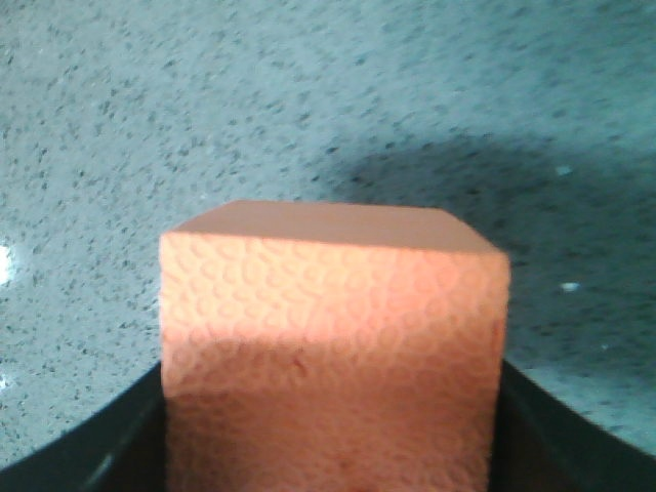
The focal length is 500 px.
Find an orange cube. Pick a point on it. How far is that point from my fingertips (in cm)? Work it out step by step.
Where the fingertips would meet: pixel (337, 372), depth ≈ 11.7 cm
Orange cube: pixel (333, 332), depth ≈ 8.7 cm
Ahead = object depth − fingertip depth = 8.7 − 11.7 = -3.0 cm
Right of the fingertips ≈ -0.1 cm
Down from the fingertips ≈ -1.5 cm
Distance = √(ahead² + right² + down²) = √((-3.0)² + (-0.1)² + (-1.5)²) = 3.4 cm
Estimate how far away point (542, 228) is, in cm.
17.1
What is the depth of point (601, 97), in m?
0.166
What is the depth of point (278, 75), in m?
0.190
